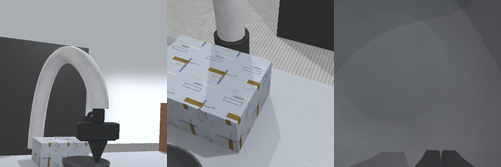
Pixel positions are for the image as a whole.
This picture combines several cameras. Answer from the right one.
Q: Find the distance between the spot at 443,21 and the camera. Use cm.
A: 16.7 centimetres
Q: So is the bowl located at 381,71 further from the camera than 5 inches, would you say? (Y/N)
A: Y
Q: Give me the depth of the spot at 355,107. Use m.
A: 0.177 metres
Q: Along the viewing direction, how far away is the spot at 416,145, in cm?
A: 17.9 centimetres
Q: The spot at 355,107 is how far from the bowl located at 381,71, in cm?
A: 2.8 centimetres
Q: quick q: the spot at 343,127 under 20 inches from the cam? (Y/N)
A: Y
